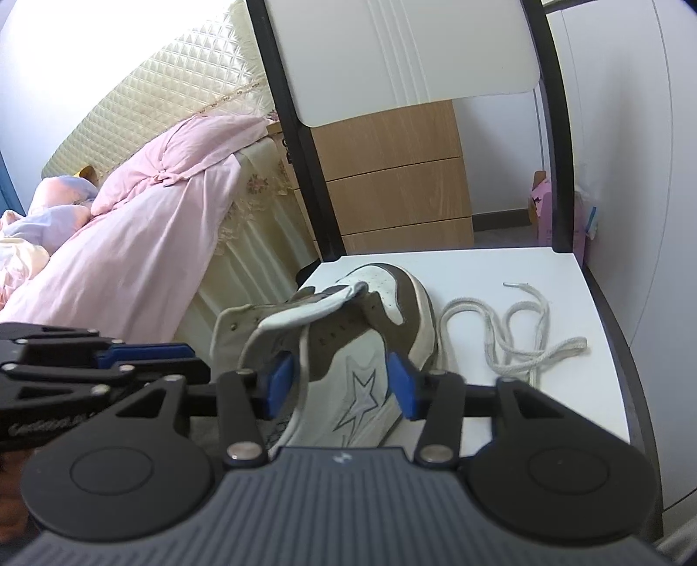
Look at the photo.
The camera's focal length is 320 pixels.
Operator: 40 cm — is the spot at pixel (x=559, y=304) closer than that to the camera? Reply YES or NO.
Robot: YES
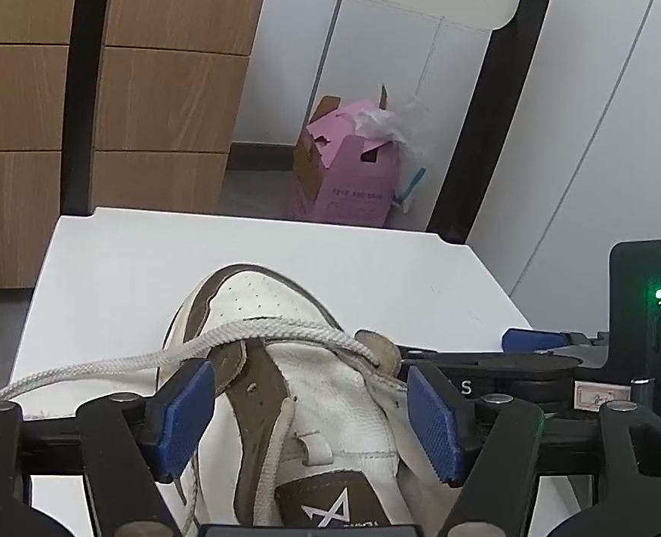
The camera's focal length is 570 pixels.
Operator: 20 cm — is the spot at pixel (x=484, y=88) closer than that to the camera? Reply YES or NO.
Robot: NO
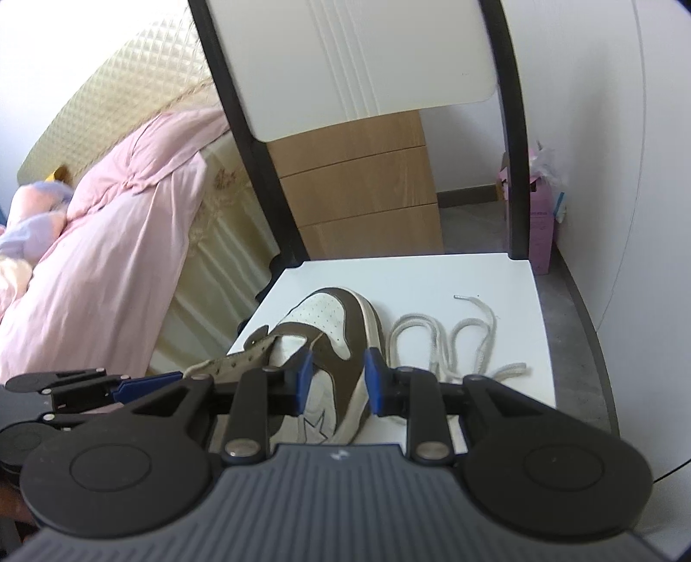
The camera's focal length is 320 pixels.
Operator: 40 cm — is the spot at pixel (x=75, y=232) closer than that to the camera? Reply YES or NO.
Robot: NO
